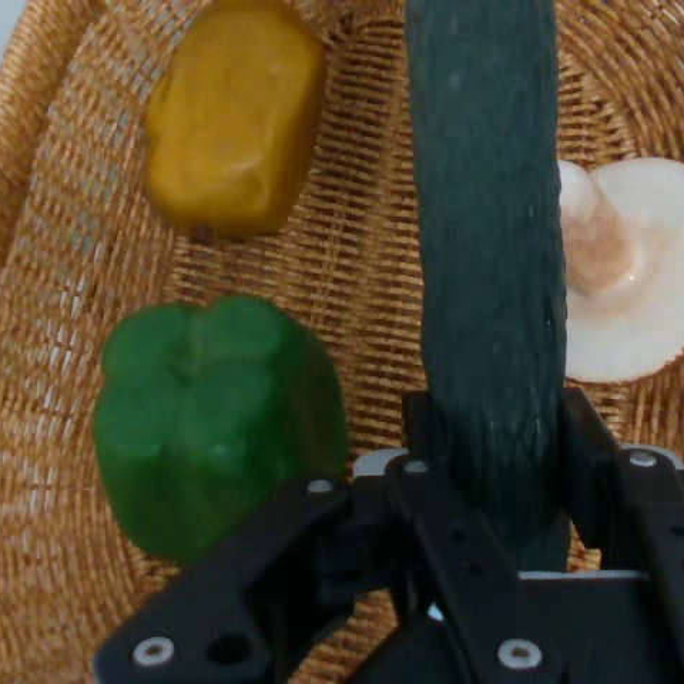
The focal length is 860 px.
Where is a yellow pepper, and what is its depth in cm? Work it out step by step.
Location: (232, 116)
Opposite edges: (148, 104), (316, 129)
Size in pixels = √((316 - 148)² + (129 - 104)²) = 170 px
Physical size ≈ 5.8 cm
Depth = focal length × physical size / size in pixels = 860 × 5.8 / 170 = 29.3 cm
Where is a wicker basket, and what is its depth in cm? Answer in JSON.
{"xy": [2, 358], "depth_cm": 29.7}
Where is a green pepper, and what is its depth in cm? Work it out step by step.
Location: (217, 416)
Opposite edges: (101, 473), (322, 344)
Size in pixels = √((322 - 101)² + (473 - 344)²) = 256 px
Physical size ≈ 7.1 cm
Depth = focal length × physical size / size in pixels = 860 × 7.1 / 256 = 23.9 cm
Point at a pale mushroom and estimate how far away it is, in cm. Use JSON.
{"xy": [647, 278], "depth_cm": 25.5}
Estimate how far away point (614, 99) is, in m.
0.32
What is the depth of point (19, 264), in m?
0.30
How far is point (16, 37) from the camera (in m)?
0.29
